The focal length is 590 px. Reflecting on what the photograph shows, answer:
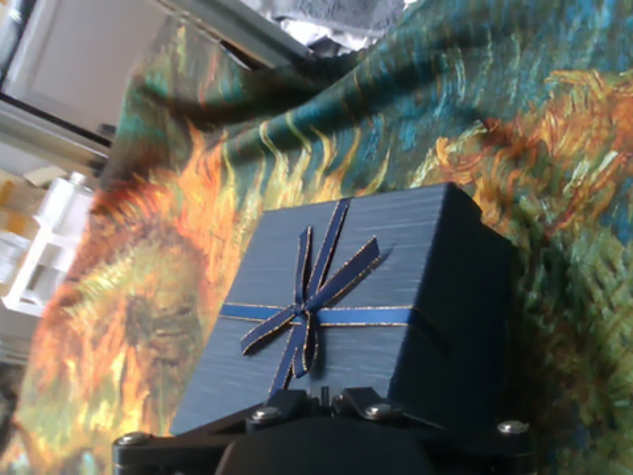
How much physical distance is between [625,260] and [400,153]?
0.180m

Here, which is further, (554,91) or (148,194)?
(148,194)

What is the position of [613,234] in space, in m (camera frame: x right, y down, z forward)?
(0.152, -0.002, 0.301)

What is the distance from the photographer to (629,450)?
26.6 cm

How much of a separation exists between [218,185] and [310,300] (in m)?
0.307

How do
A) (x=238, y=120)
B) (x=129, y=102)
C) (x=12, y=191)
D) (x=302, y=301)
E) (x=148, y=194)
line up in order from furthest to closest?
(x=12, y=191), (x=148, y=194), (x=129, y=102), (x=238, y=120), (x=302, y=301)

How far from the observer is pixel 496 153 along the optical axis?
14.16 inches

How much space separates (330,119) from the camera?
0.472 metres

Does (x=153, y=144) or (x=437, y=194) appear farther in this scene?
(x=153, y=144)

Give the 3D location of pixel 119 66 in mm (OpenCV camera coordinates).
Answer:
(-590, -511, 1805)

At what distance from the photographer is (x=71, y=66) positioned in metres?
1.733

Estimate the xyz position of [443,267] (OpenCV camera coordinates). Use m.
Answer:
(0.063, 0.015, 0.291)

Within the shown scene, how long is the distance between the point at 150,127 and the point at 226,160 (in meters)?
0.121

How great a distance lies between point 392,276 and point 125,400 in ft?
1.297

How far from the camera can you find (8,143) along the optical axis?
0.625 meters

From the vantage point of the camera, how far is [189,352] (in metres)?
0.543

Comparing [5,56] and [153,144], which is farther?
[5,56]

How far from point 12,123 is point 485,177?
0.493 meters

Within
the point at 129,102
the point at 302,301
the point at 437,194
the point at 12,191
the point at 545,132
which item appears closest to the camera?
the point at 437,194

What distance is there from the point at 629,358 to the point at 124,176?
1.805ft

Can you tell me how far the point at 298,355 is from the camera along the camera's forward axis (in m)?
0.305

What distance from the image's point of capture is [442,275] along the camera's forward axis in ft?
0.951

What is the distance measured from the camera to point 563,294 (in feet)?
1.014
